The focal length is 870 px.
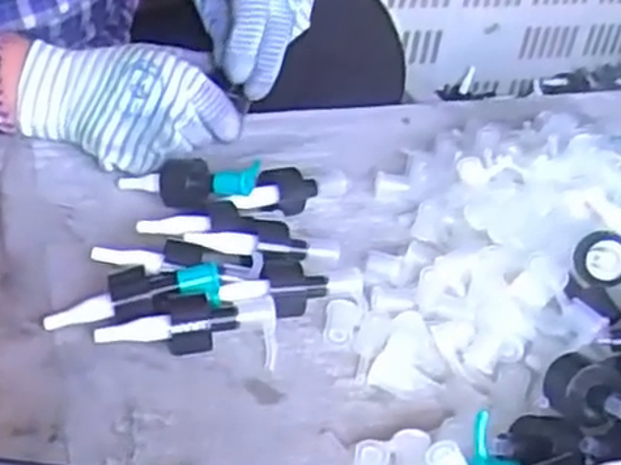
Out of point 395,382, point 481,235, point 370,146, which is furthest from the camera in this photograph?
point 370,146

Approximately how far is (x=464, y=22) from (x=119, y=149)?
66.8 cm

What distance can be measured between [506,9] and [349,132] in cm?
55.3

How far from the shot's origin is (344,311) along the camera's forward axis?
45.8cm

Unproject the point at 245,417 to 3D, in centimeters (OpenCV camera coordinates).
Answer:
(-3.1, 8.7, 40.9)

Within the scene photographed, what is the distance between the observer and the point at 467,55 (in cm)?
113.0

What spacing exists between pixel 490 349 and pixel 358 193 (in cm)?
15.3

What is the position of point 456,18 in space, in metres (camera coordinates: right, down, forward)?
(0.181, -0.264, 1.085)

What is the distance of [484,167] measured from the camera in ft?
1.811

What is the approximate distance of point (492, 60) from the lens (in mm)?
1143

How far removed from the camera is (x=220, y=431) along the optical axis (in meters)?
0.395

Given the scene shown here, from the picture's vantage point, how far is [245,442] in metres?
0.395

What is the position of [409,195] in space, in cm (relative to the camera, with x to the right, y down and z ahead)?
(6.3, -2.4, 55.9)

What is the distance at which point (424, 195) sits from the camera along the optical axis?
55.5 centimetres

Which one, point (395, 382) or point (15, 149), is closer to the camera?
point (395, 382)

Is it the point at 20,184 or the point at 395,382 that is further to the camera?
the point at 20,184

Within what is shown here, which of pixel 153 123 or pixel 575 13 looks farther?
pixel 575 13

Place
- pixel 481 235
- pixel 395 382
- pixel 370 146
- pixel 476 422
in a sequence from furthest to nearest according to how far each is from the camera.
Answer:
pixel 370 146, pixel 481 235, pixel 395 382, pixel 476 422

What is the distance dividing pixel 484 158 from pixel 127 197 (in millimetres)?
223

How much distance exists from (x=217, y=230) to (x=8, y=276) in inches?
4.58

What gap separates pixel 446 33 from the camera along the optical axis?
1097 mm

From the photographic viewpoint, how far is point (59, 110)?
0.558m

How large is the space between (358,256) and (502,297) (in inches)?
3.37
